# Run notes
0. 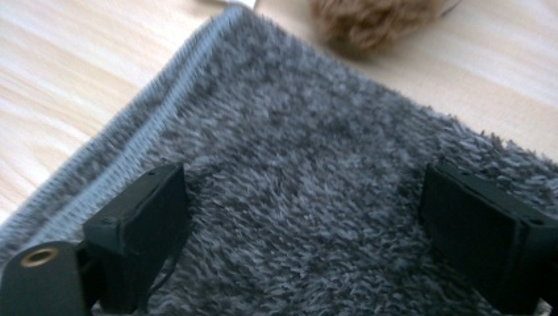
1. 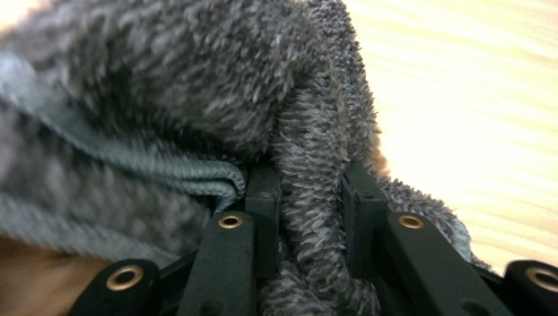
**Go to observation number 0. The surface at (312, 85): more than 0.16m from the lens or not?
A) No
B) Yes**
A) No

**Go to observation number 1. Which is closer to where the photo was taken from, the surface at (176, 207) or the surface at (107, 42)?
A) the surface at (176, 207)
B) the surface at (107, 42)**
B) the surface at (107, 42)

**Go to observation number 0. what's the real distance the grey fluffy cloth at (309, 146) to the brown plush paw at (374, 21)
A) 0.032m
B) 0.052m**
B) 0.052m

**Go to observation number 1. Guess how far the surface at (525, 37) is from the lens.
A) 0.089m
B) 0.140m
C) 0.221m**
C) 0.221m

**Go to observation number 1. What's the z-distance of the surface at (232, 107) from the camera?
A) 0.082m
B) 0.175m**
A) 0.082m

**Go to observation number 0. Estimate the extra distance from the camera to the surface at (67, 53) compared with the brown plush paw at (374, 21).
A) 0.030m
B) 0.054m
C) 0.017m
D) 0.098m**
A) 0.030m

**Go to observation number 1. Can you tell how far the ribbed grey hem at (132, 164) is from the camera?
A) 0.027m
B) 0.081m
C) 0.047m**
B) 0.081m

